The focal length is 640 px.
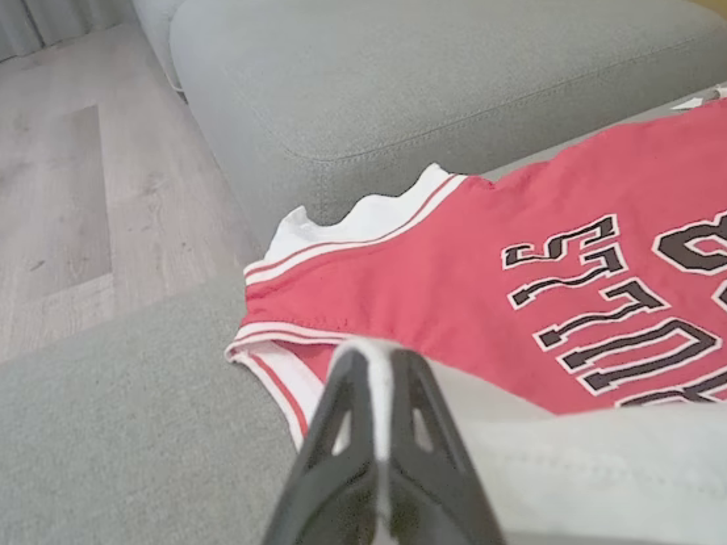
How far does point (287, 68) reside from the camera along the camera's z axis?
0.81m

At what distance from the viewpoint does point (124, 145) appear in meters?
1.82

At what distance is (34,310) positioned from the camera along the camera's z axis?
46.11 inches

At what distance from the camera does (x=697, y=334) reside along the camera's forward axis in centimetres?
25.7

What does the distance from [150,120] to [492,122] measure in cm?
154.5

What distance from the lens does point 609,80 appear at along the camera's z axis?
2.194 ft

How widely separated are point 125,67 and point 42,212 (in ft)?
4.11

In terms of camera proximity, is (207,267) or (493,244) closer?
(493,244)

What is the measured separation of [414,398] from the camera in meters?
0.09

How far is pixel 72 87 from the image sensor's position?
2483 millimetres

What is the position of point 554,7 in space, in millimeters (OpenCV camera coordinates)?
(230, -321, 788)

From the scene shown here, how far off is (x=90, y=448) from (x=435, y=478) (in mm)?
268

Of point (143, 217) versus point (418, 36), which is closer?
point (418, 36)

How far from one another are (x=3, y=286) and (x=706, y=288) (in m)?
1.32

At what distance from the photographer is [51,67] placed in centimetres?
288.7

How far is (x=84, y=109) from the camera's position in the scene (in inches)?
86.43

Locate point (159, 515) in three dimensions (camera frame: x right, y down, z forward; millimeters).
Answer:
(-82, 98, 253)

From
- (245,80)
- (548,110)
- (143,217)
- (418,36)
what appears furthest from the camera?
(143,217)

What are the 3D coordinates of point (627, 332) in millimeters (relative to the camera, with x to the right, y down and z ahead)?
(112, 26, 267)

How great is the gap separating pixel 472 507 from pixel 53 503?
10.30 inches

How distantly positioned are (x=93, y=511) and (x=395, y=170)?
17.08 inches

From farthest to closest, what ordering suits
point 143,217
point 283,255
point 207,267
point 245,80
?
1. point 143,217
2. point 207,267
3. point 245,80
4. point 283,255

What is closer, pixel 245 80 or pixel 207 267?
pixel 245 80
